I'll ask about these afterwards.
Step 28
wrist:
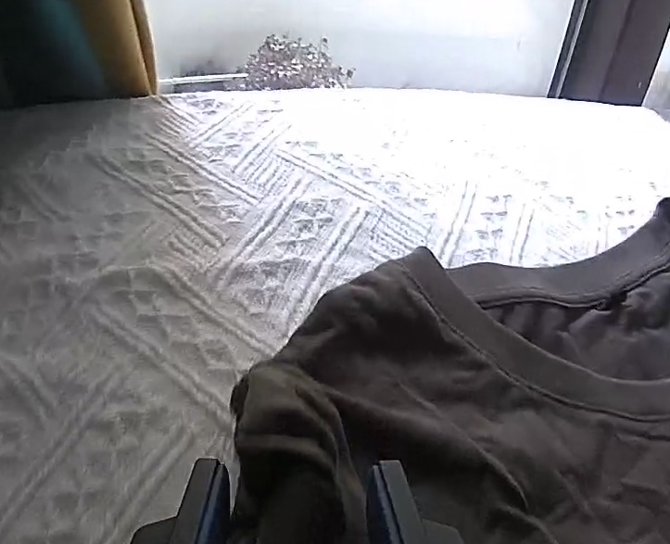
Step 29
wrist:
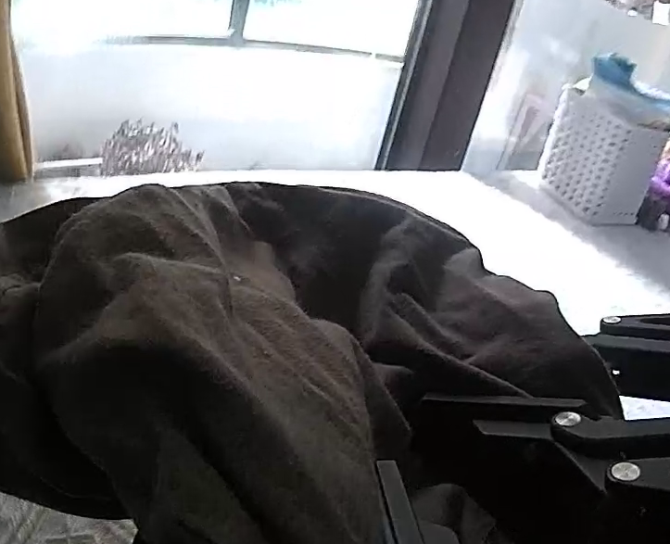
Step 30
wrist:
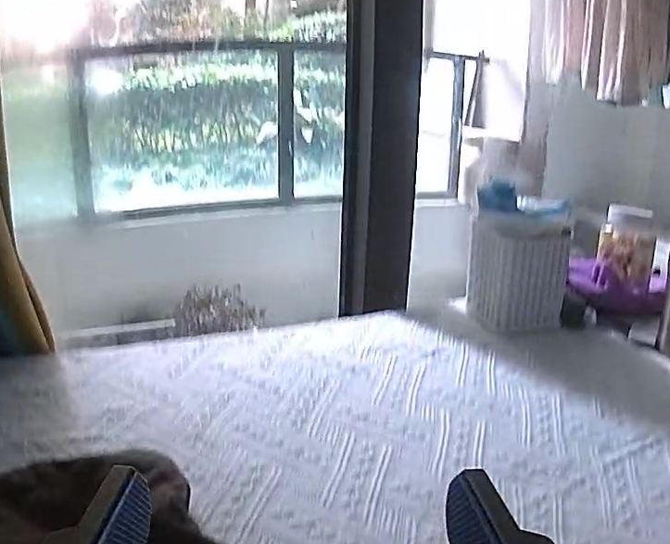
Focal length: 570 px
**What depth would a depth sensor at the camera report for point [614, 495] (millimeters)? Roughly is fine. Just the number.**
378

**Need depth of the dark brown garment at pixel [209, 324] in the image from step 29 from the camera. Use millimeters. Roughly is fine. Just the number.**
98

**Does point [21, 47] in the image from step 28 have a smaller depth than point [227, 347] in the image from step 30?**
Yes.

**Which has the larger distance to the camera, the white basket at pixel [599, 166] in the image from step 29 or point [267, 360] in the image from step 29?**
white basket at pixel [599, 166] in the image from step 29

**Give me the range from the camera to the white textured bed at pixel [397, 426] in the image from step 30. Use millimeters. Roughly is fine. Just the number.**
469

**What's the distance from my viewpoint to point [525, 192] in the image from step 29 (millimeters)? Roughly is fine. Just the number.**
562

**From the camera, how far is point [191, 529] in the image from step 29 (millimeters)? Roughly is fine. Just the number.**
75

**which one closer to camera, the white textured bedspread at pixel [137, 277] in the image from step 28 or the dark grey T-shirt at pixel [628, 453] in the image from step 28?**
dark grey T-shirt

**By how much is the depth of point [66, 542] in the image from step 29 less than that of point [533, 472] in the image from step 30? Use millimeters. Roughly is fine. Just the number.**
241

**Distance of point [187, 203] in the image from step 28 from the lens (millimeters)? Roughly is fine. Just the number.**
253

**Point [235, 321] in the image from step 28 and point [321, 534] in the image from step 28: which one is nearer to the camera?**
point [321, 534] in the image from step 28

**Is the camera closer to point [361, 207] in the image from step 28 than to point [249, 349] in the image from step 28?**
No.

